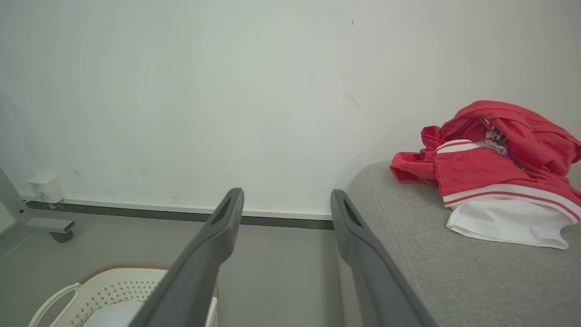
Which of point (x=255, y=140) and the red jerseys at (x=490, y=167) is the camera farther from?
point (x=255, y=140)
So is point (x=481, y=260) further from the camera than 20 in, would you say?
no
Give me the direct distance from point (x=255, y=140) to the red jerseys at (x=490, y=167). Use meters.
0.502 m
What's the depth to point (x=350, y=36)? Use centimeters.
47.3 cm
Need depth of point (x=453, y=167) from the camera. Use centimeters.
29.5 cm
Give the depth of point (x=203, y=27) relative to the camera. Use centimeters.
48.9 cm
